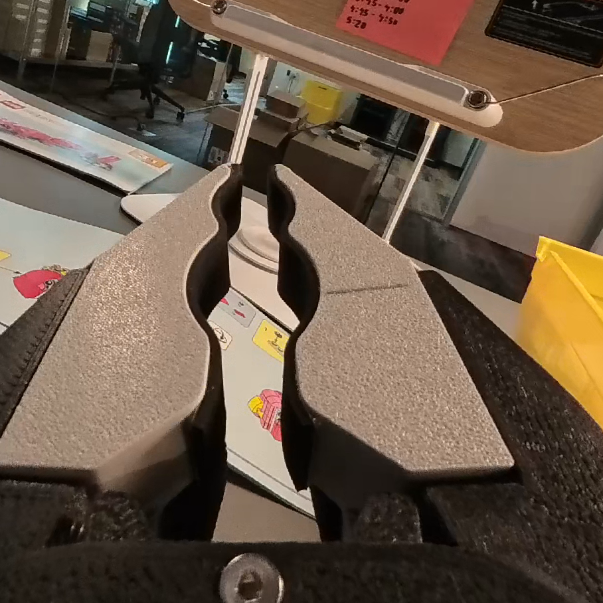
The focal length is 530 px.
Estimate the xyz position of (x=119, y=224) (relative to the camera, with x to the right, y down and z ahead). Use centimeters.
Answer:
(-13.6, -5.9, 37.9)

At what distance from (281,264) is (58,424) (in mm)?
51

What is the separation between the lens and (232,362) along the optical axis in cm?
27.8

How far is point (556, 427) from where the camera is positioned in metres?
0.075

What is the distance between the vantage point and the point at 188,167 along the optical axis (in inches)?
22.33

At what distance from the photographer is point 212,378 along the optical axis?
0.078m

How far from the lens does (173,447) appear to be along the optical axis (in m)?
0.072

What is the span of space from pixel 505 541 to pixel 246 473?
16.8cm

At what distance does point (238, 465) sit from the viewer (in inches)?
8.80

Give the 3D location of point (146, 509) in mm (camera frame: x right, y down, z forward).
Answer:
(-21, 26, 74)

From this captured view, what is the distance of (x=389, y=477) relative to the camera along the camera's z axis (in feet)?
0.228

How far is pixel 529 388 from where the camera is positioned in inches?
3.16

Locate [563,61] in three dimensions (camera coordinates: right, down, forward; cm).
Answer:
(15.7, -14.7, 31.9)

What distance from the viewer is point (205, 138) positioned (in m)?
3.745
